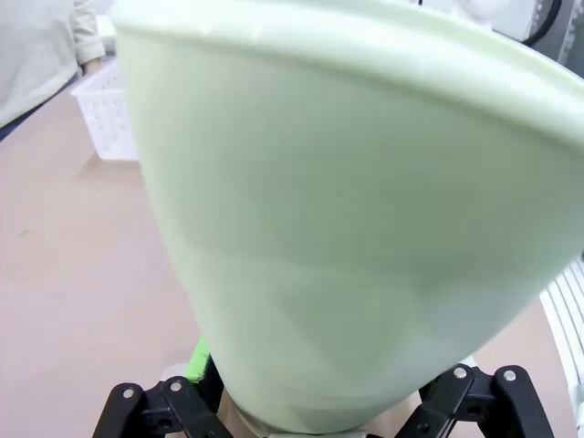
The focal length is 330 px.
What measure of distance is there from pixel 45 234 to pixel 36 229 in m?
0.014

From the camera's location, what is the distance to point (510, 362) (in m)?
0.162

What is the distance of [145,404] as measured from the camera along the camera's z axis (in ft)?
0.275

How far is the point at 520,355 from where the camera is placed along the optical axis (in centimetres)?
16.5

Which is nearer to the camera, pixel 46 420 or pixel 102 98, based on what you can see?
pixel 46 420

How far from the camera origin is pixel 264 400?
0.090 metres

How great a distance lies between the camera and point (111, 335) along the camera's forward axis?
160mm

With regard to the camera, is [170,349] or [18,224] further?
[18,224]

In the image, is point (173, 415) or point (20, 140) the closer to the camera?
point (173, 415)

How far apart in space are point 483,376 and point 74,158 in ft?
1.173

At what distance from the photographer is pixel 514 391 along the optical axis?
2.88 inches

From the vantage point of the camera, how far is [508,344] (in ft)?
0.564

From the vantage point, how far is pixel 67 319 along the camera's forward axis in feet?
0.528

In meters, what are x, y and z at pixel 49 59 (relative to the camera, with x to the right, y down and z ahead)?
(-0.427, -0.290, 0.417)

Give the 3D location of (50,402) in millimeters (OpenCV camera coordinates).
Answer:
(-128, 95, 123)

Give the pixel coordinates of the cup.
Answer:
(347,229)

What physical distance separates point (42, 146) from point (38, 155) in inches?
0.79

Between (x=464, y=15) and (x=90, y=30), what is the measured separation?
819 millimetres
